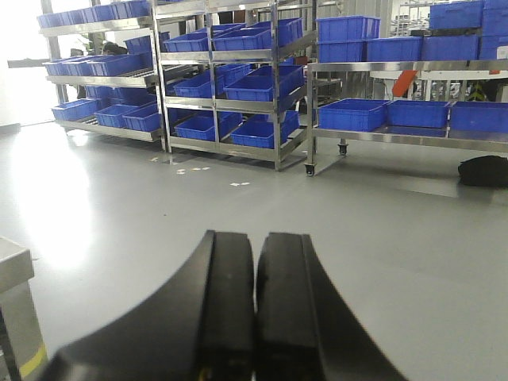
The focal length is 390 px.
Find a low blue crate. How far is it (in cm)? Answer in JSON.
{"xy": [363, 115], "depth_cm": 265.4}
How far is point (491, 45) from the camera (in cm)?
220.2
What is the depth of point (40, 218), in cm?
242.1
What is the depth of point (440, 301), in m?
1.503
